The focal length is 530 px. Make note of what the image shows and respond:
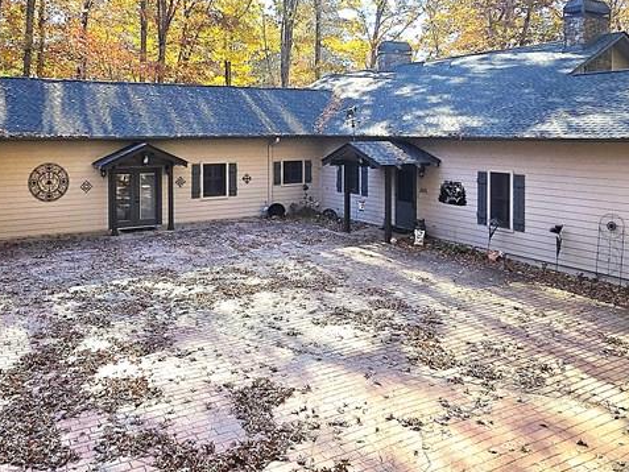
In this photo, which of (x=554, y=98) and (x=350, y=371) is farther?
(x=554, y=98)

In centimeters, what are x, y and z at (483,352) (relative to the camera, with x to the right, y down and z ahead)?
(221, 148, 782)

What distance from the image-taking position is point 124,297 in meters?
9.25

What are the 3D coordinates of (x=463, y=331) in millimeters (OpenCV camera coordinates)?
(2151, 1319, 8533)

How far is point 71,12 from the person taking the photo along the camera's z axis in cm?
2061

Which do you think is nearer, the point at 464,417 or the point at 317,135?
the point at 464,417

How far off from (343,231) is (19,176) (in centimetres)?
899

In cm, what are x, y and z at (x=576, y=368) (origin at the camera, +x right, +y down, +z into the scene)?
(327, 158, 752)

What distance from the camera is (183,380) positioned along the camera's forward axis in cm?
652

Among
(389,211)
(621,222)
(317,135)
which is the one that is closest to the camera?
(621,222)

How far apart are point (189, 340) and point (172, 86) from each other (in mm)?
11893

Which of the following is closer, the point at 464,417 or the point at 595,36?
the point at 464,417

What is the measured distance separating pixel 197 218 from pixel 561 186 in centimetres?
979

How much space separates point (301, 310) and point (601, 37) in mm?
11928

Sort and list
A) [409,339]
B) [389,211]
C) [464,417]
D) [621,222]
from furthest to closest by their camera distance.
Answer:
1. [389,211]
2. [621,222]
3. [409,339]
4. [464,417]

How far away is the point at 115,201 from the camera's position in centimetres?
1431

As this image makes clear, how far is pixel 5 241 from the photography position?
12956mm

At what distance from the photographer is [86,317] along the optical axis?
8.28 meters

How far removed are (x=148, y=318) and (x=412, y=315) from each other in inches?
166

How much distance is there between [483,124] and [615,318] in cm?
524

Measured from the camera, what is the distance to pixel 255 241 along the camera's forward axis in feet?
45.6

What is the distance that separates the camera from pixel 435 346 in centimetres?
793

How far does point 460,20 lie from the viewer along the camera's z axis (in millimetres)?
25398
